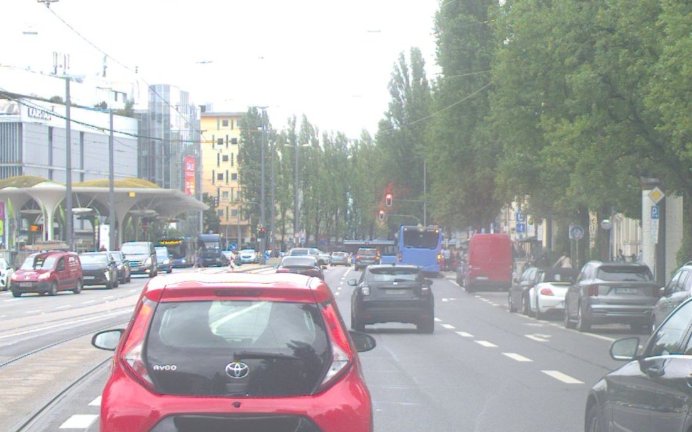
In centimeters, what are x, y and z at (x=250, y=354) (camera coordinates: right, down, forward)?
(-54, 77, 1209)

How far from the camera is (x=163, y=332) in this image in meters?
12.1

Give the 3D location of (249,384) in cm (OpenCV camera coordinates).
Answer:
(-54, 94, 1203)

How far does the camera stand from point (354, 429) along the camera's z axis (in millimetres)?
12017

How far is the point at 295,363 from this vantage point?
12.1m

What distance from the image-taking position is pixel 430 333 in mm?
47634

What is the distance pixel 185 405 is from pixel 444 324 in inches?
1394

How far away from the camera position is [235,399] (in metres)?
11.9

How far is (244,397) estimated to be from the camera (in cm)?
1202

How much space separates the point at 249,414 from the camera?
1202 cm

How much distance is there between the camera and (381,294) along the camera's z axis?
154 ft

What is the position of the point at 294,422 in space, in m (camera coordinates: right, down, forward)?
(-0.29, 1.15, 12.03)

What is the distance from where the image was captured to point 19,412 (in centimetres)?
2146
